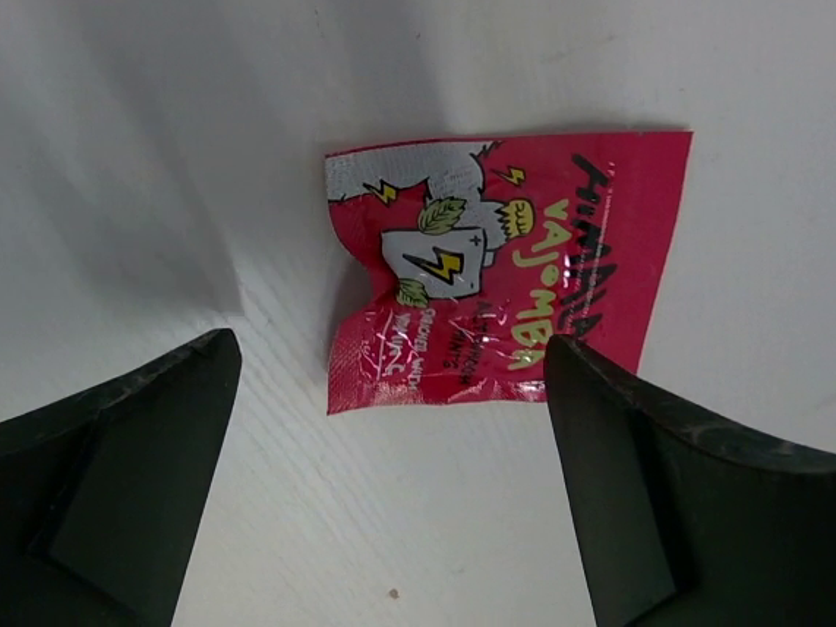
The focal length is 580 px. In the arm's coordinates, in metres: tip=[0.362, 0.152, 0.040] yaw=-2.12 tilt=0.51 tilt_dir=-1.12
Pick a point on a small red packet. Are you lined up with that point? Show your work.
Small red packet: at (497, 245)
Going straight down, the gripper lands at: (377, 322)
Gap right in the picture ≈ 0.033 m
Gap up in the picture ≈ 0.020 m
Picture right, in the arm's axes = (cos(yaw), sin(yaw)) = (cos(-2.12), sin(-2.12)) = (-0.522, -0.853)
Picture up, in the arm's axes = (-sin(yaw), cos(yaw)) = (0.853, -0.522)
Move = gap right × picture right + gap up × picture up = 0.033 × (-0.522, -0.853) + 0.020 × (0.853, -0.522) = (0.000, -0.039) m
New position = tip + move = (0.362, 0.152) + (0.000, -0.039) = (0.362, 0.113) m
Distance to move = √(0.000² + (-0.039)²) = 0.039 m
Lined up (within 0.02 m)? 0.039 ≥ 0.02, so no
